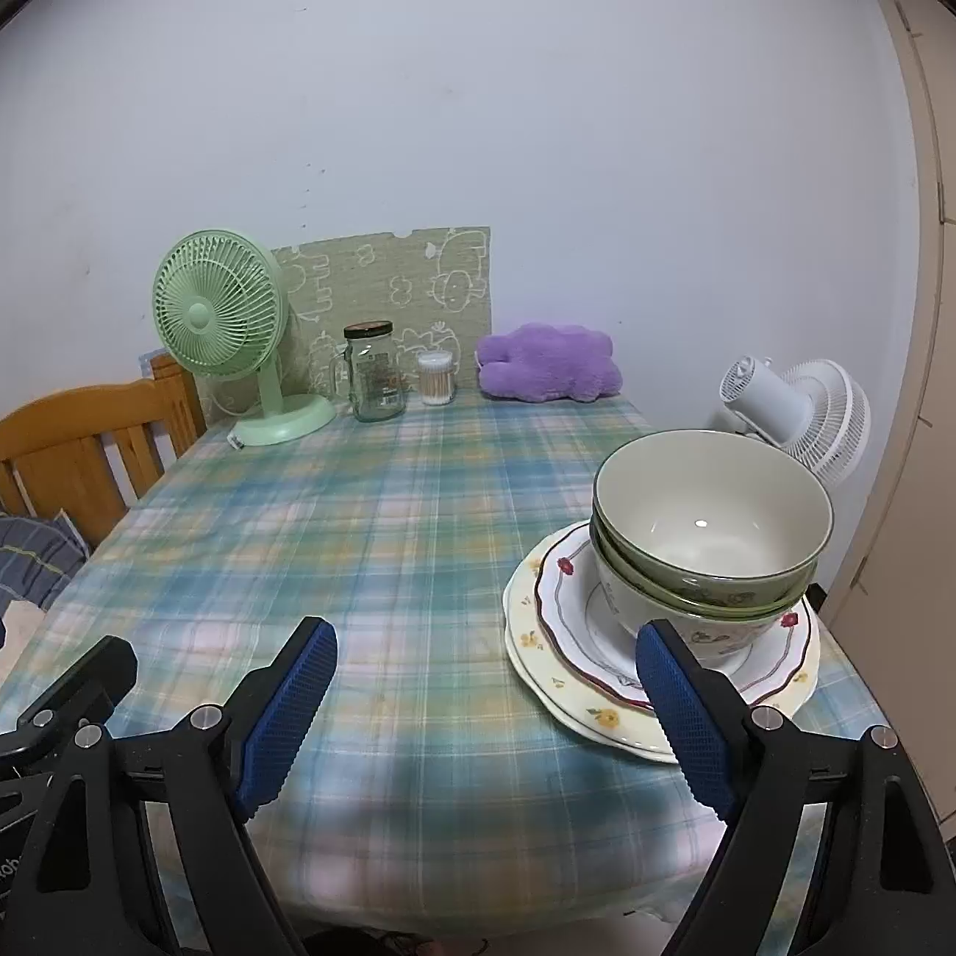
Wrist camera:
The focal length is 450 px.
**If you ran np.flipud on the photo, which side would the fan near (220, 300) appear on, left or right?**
left

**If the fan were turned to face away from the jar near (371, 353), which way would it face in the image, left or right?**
left

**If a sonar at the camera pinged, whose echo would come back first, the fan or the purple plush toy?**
the fan

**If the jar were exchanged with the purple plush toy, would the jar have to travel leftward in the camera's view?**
no

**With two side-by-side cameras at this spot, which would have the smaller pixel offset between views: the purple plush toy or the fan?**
the purple plush toy

